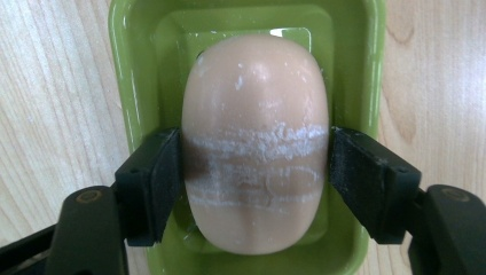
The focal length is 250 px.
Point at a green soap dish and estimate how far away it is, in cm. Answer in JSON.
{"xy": [163, 30], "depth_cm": 10.2}
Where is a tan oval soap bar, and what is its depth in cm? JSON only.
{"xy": [256, 123], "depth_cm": 7.0}
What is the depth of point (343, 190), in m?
0.083
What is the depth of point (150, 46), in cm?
9.5
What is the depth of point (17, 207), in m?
0.127
